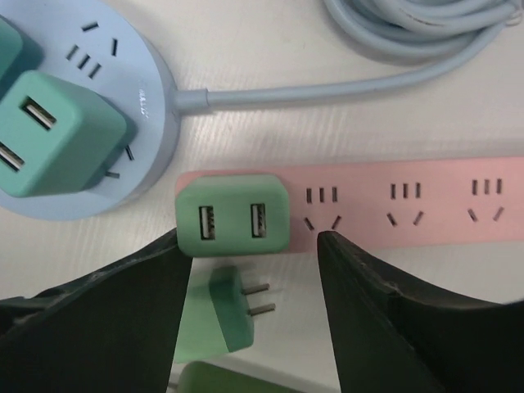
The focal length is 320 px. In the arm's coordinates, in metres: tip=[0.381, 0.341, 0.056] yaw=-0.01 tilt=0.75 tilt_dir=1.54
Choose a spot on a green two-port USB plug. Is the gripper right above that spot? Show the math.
Green two-port USB plug: at (233, 215)
Going straight down, the gripper lands at: (254, 234)
Error right in the picture: about -0.007 m
Error up in the picture: about 0.015 m
Picture right, in the arm's axes = (cos(yaw), sin(yaw)) = (cos(-0.01), sin(-0.01)) = (1.000, -0.010)
Picture up, in the arm's axes = (-sin(yaw), cos(yaw)) = (0.010, 1.000)
Move = error right * picture right + error up * picture up = -0.007 * (1.000, -0.010) + 0.015 * (0.010, 1.000) = (-0.007, 0.015) m
New position = tip + move = (0.381, 0.341) + (-0.007, 0.015) = (0.374, 0.356) m
Length of the move = sqrt((-0.007)^2 + 0.015^2) = 0.017 m
Lined up (within 0.02 m)? 0.017 < 0.02, so yes
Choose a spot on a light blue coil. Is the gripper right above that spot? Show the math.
Light blue coil: at (410, 33)
Going straight down, the gripper lands at: (254, 234)
Error right in the picture: about 0.077 m
Error up in the picture: about 0.097 m
Picture right, in the arm's axes = (cos(yaw), sin(yaw)) = (cos(-0.01), sin(-0.01)) = (1.000, -0.010)
Picture up, in the arm's axes = (-sin(yaw), cos(yaw)) = (0.010, 1.000)
Move = error right * picture right + error up * picture up = 0.077 * (1.000, -0.010) + 0.097 * (0.010, 1.000) = (0.078, 0.096) m
New position = tip + move = (0.381, 0.341) + (0.078, 0.096) = (0.459, 0.437) m
Length of the move = sqrt(0.078^2 + 0.096^2) = 0.124 m
Lined up (within 0.02 m)? 0.124 >= 0.02, so no
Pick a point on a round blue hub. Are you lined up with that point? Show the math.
Round blue hub: at (147, 106)
Going straight down, the gripper lands at: (254, 234)
Error right in the picture: about -0.050 m
Error up in the picture: about 0.059 m
Picture right, in the arm's axes = (cos(yaw), sin(yaw)) = (cos(-0.01), sin(-0.01)) = (1.000, -0.010)
Picture up, in the arm's axes = (-sin(yaw), cos(yaw)) = (0.010, 1.000)
Move = error right * picture right + error up * picture up = -0.050 * (1.000, -0.010) + 0.059 * (0.010, 1.000) = (-0.049, 0.059) m
New position = tip + move = (0.381, 0.341) + (-0.049, 0.059) = (0.332, 0.400) m
Length of the move = sqrt((-0.049)^2 + 0.059^2) = 0.077 m
Lined up (within 0.02 m)? 0.077 >= 0.02, so no
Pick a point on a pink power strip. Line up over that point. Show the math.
Pink power strip: at (410, 201)
Going straight down, the gripper lands at: (254, 234)
Error right in the picture: about 0.078 m
Error up in the picture: about 0.014 m
Picture right, in the arm's axes = (cos(yaw), sin(yaw)) = (cos(-0.01), sin(-0.01)) = (1.000, -0.010)
Picture up, in the arm's axes = (-sin(yaw), cos(yaw)) = (0.010, 1.000)
Move = error right * picture right + error up * picture up = 0.078 * (1.000, -0.010) + 0.014 * (0.010, 1.000) = (0.078, 0.013) m
New position = tip + move = (0.381, 0.341) + (0.078, 0.013) = (0.459, 0.354) m
Length of the move = sqrt(0.078^2 + 0.013^2) = 0.079 m
Lined up before moving (within 0.02 m)? 0.079 >= 0.02, so no
